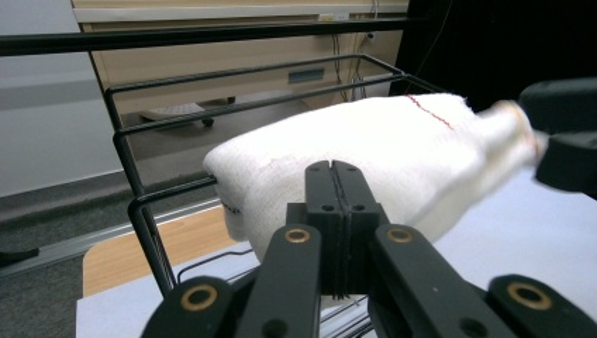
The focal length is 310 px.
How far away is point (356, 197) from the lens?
0.082 metres

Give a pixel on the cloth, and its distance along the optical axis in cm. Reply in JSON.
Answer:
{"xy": [366, 158], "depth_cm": 11.0}

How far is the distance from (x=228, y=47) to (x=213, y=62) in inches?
3.69

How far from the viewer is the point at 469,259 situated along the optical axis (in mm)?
427

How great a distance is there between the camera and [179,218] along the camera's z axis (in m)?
0.468

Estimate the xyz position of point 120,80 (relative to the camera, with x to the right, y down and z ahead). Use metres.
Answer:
(-0.686, -0.339, 1.166)

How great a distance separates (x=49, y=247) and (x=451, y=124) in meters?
1.382

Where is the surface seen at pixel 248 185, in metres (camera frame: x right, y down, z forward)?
(-0.017, 0.005, 0.100)

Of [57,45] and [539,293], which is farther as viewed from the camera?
[57,45]

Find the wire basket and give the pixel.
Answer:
(142, 204)

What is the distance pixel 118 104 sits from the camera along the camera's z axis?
121.1 centimetres

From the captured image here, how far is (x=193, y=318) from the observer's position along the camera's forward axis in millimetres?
51

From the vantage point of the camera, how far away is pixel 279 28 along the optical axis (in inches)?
40.03

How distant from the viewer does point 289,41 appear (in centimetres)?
143.0

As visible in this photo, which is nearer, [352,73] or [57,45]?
[57,45]

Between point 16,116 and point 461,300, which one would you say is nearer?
point 461,300

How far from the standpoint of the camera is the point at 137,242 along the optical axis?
427 millimetres

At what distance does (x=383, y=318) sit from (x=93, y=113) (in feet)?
4.483

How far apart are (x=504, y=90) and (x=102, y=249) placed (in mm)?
1595
